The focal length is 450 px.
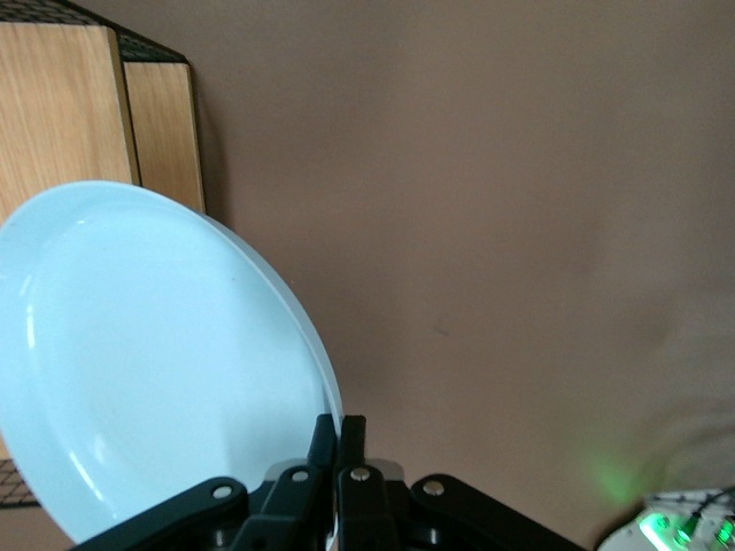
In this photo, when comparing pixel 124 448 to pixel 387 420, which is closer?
pixel 124 448

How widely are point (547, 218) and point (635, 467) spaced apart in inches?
15.89

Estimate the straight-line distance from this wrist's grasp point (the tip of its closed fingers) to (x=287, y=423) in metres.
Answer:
0.02

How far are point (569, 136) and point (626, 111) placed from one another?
0.202 feet

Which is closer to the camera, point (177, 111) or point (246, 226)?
point (177, 111)

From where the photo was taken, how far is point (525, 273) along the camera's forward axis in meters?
0.50

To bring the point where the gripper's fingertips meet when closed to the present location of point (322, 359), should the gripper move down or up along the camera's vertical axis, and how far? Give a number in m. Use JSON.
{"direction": "up", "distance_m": 0.032}

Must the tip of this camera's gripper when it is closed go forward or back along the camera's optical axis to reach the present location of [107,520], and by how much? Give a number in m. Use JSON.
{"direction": "forward", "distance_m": 0.038}

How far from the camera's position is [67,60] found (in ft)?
0.81

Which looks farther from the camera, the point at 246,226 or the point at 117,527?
the point at 246,226

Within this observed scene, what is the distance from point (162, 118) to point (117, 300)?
0.27 m

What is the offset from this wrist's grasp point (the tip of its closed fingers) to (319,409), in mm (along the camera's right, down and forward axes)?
(-8, -11, 0)

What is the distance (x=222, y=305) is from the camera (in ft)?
0.55

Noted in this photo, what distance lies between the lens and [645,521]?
63.3cm

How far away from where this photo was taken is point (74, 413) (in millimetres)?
204

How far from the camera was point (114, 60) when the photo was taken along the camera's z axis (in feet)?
0.83

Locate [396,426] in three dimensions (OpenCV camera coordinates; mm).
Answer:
(33, 187, 555)

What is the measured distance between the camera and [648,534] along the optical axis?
0.63 metres

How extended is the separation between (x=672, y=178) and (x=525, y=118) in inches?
7.16

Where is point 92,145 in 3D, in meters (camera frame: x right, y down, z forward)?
(-0.166, -0.079, 0.263)

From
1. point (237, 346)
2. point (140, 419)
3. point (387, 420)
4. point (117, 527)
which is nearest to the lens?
point (117, 527)

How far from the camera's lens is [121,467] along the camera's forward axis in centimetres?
20.6

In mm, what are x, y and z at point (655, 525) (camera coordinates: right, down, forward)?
(408, 355, 630)

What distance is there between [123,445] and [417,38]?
15.43 inches

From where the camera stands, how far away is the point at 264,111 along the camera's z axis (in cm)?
41.6

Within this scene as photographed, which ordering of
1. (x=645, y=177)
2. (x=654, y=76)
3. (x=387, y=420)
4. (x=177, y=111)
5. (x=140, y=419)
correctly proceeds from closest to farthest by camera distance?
(x=140, y=419) < (x=177, y=111) < (x=654, y=76) < (x=645, y=177) < (x=387, y=420)

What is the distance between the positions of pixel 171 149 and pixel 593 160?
0.41 meters
